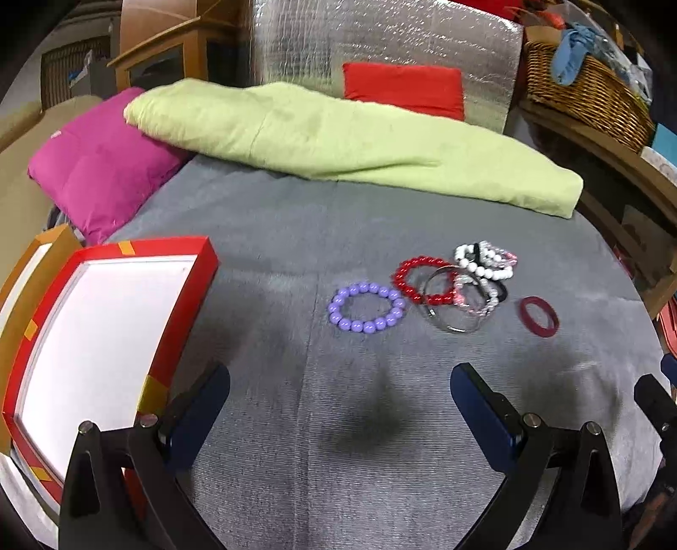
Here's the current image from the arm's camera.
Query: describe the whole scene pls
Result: A grey fabric surface holds a loose group of bracelets right of centre and a shallow red-rimmed box on the left. Behind them are a magenta cushion, a long pale green rolled or folded cloth, a red cushion-like item and a shiny silver sheet, with a wicker basket at the upper right. Dark gripper fingers with blue pads reach in from the bottom and right edges.
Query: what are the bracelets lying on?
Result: They're on a grey fabric cover.
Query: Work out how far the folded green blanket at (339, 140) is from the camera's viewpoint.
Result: 34.5 centimetres
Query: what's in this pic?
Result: Several bracelets, including purple, red and white beaded ones, lie on a grey cloth surface near a red-edged box with a white inside, with dark gripper fingers in the foreground.
